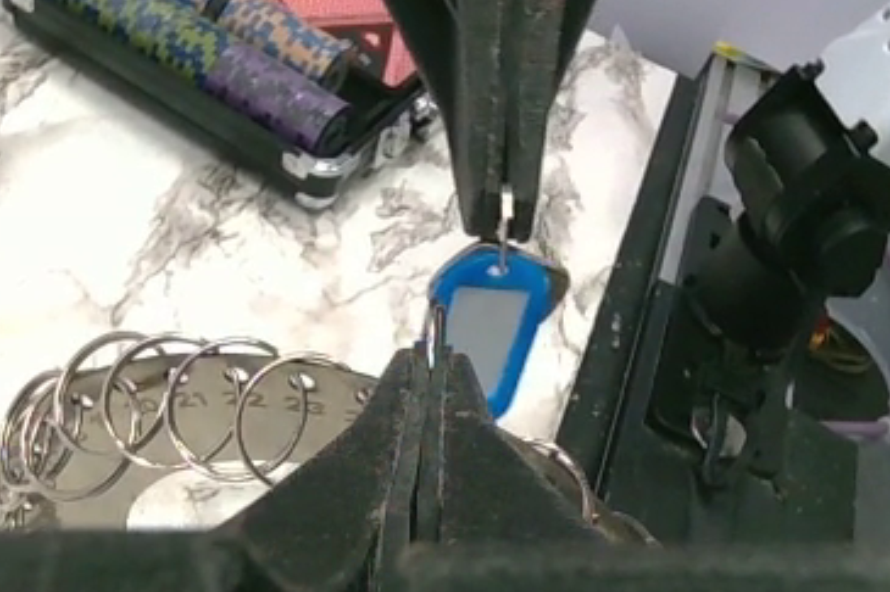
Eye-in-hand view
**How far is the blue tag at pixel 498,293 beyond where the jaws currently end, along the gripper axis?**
2.5 cm

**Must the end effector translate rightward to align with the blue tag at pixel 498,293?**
yes

